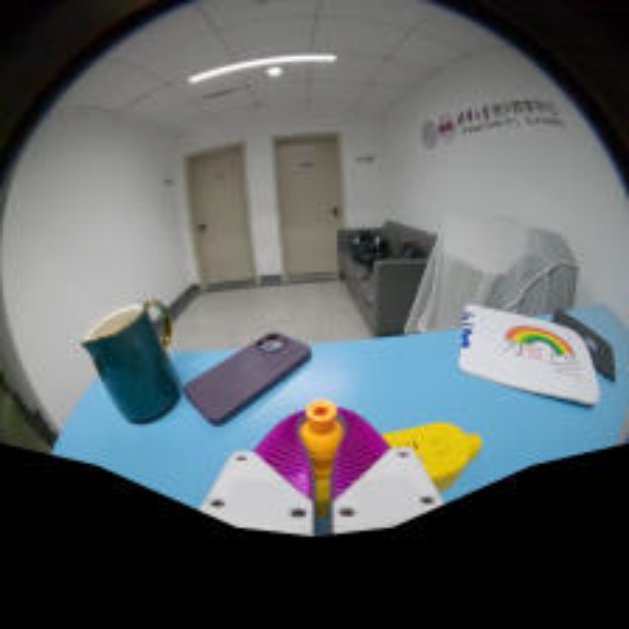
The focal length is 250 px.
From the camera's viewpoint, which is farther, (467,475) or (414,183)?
(414,183)

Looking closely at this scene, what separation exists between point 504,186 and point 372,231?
2.231 metres

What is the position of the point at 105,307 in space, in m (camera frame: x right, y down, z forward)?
(-1.819, -0.055, 1.526)

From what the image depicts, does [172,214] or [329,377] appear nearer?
[329,377]

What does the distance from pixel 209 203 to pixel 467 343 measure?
3668 mm

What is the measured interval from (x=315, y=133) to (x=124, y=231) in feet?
8.726

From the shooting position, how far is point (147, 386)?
206mm

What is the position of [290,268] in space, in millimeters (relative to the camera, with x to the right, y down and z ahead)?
(-355, -665, 3535)

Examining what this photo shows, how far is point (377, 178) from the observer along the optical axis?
299.7cm

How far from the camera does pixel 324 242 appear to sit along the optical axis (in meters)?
3.433

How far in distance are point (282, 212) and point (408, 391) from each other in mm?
3363

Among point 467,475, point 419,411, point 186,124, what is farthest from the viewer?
point 186,124

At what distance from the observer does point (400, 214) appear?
109.15 inches

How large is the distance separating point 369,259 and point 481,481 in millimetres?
2478

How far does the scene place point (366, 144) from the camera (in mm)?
2784

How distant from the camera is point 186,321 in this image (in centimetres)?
251.4

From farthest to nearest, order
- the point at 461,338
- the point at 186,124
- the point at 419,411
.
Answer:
the point at 186,124
the point at 461,338
the point at 419,411

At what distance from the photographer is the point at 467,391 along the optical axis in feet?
0.778

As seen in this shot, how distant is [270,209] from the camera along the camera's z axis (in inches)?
121.90

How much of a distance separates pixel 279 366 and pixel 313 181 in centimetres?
336.0

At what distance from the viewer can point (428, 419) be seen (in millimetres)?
213

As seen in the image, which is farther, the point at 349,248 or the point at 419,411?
the point at 349,248

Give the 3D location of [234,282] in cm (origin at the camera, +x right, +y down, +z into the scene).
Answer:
(-120.4, -47.3, 352.7)
